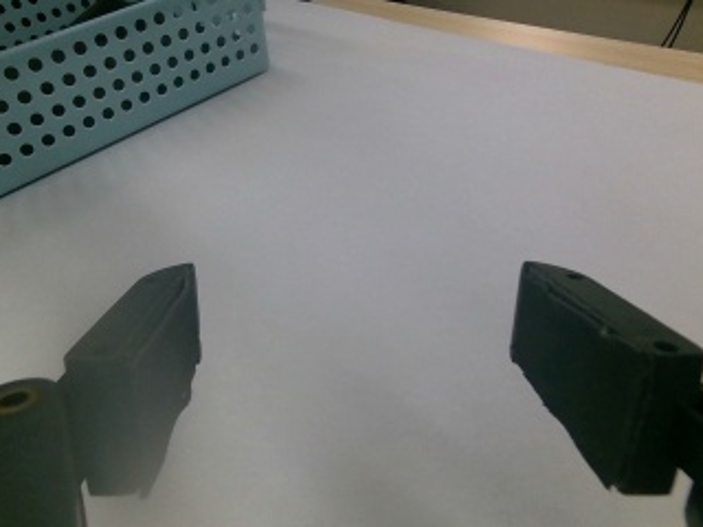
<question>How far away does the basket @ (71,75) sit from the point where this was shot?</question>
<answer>297 mm</answer>
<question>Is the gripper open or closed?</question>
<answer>It is open.</answer>
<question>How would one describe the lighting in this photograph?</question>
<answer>Dim and fairly even.</answer>
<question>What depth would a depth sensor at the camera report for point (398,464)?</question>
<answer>165 mm</answer>
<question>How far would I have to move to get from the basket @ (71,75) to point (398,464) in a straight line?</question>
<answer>307 mm</answer>
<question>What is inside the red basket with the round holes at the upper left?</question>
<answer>The basket with the round holes is light blue, not red, and only a dark item is partly visible inside it.</answer>
